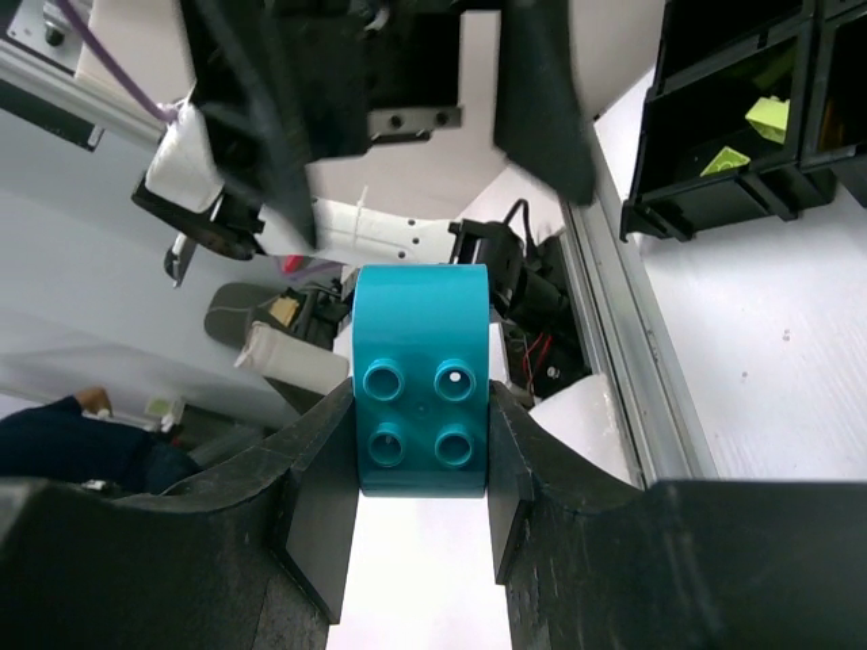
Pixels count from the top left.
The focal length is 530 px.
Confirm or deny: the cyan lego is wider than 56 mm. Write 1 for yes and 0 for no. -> 0
